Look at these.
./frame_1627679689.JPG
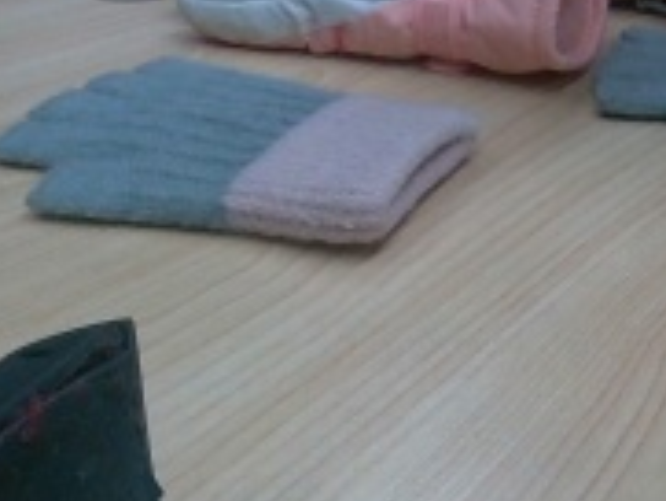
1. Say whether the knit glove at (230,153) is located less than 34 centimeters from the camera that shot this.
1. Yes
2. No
1. Yes
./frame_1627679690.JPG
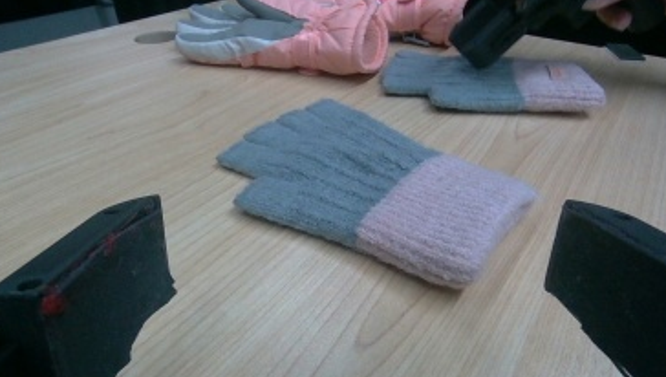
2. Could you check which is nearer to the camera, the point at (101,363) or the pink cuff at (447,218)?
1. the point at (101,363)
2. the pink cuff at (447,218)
1. the point at (101,363)
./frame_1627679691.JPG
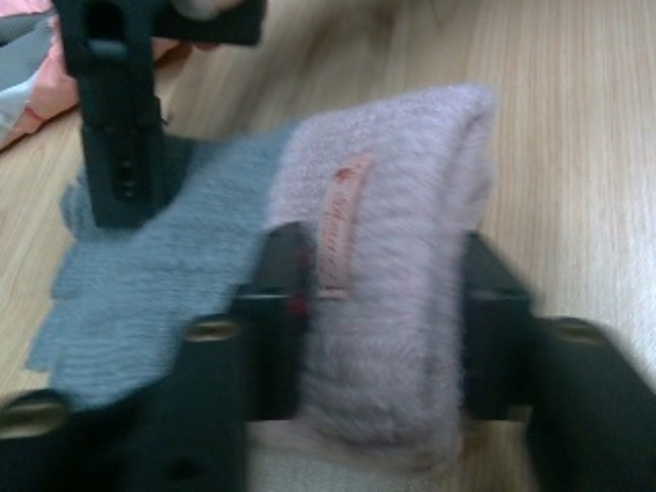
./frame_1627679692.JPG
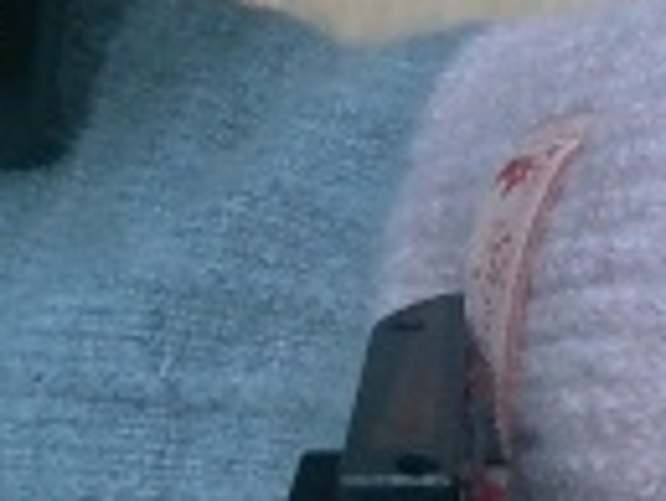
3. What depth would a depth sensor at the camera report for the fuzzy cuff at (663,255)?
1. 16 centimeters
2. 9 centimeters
2. 9 centimeters
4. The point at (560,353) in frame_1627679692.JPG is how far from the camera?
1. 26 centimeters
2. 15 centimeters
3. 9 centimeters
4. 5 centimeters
3. 9 centimeters
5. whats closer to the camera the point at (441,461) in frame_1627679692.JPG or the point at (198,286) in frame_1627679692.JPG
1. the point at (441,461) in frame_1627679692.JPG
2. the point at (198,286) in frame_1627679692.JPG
1. the point at (441,461) in frame_1627679692.JPG
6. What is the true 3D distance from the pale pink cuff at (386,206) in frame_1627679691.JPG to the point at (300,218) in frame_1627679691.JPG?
2 centimeters.
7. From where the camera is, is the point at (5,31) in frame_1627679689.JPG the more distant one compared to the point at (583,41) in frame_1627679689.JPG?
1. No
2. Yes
2. Yes
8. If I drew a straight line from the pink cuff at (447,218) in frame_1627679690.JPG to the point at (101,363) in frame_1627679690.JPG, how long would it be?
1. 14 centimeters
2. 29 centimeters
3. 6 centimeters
1. 14 centimeters
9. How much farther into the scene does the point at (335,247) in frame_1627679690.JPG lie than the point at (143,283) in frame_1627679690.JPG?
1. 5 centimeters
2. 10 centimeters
2. 10 centimeters
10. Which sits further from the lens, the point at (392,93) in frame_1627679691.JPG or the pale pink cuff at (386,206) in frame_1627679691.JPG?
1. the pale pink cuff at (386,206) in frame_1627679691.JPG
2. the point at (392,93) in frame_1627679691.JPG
2. the point at (392,93) in frame_1627679691.JPG
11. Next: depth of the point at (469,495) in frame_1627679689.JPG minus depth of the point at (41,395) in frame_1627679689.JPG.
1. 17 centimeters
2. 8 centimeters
2. 8 centimeters
